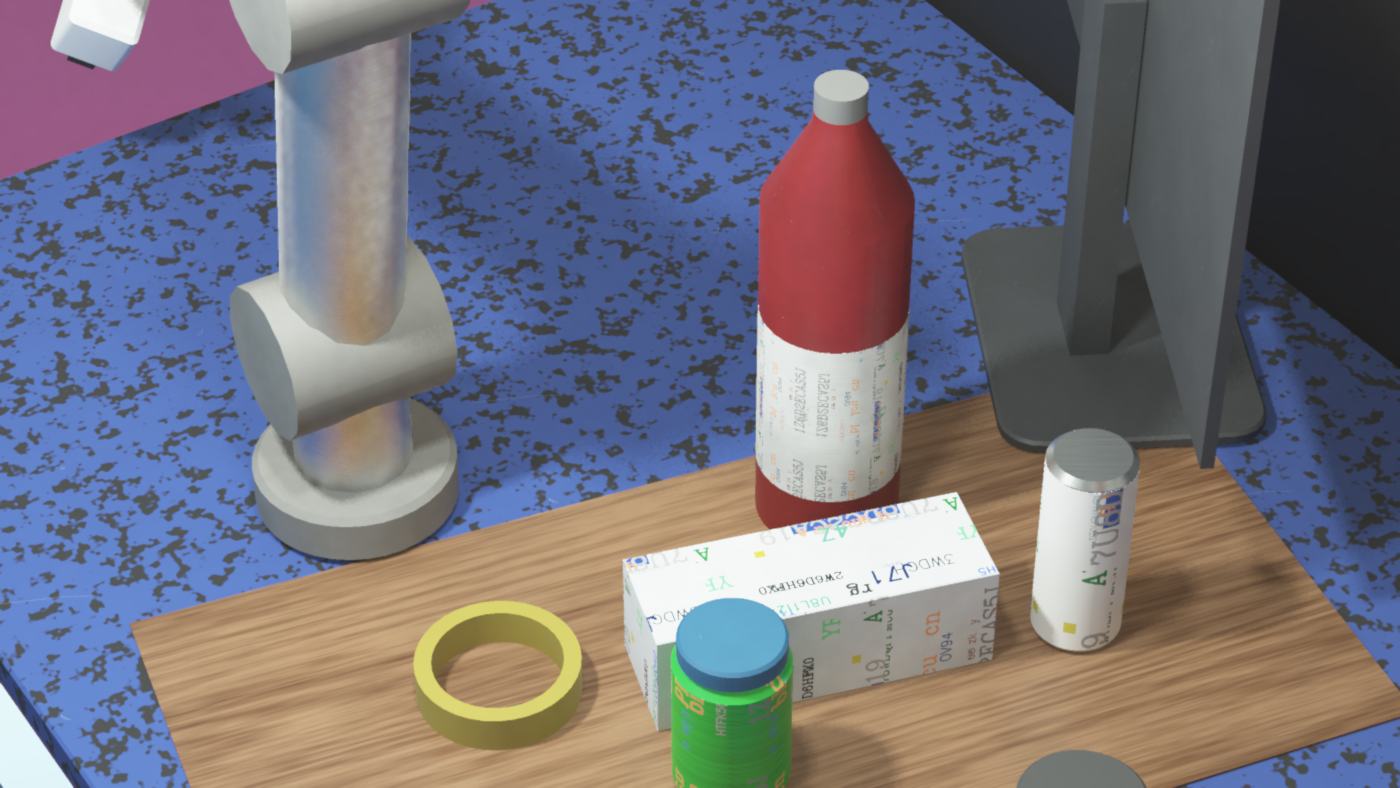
quick q: pixel <830, 632> under 3.7 m from the cam?
A) No
B) Yes
Answer: B
delta depth pixel <418, 161> vs the monitor @ <1188, 224>?
A) 0.3 m
B) 0.2 m
C) 0.4 m
Answer: C
i need the depth for pixel <727, 494>
A) 2.0 m
B) 1.4 m
C) 3.9 m
D) 2.8 m
Answer: A
Please tell me the depth of pixel <567, 62> as seen from the camera.
A) 3.5 m
B) 2.3 m
Answer: B
Say the depth of the bottle @ <832, 316>.
A) 13.0 m
B) 3.5 m
C) 1.8 m
D) 6.8 m
Answer: C
If I drew a straight line from the monitor @ <1188, 224> to the jar @ <731, 697>, how long would it be?
A) 0.2 m
B) 0.4 m
Answer: B
i need the depth for the jar @ <731, 697>
A) 2.6 m
B) 5.9 m
C) 3.9 m
D) 1.7 m
Answer: D
